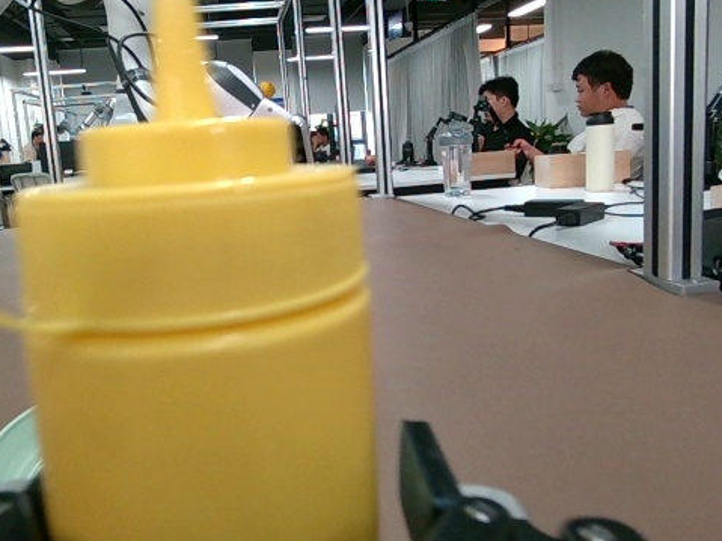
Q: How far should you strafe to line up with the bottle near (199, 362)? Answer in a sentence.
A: The lateral offset of the bottle from the gripper fingertips is 0.4 cm to the left.
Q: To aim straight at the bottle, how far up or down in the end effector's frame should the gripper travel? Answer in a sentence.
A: Viewed through the wrist-mounted camera, the bottle is displaced vertically from the gripper's boresight by 5.1 cm up.
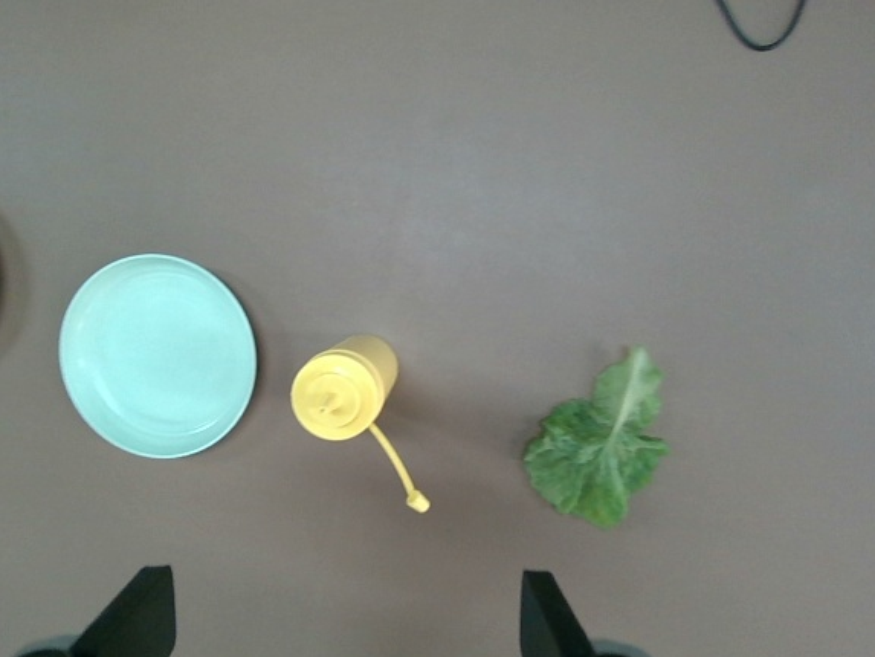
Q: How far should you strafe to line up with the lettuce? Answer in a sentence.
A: The lateral offset of the lettuce from the gripper fingertips is 20.6 cm to the right.
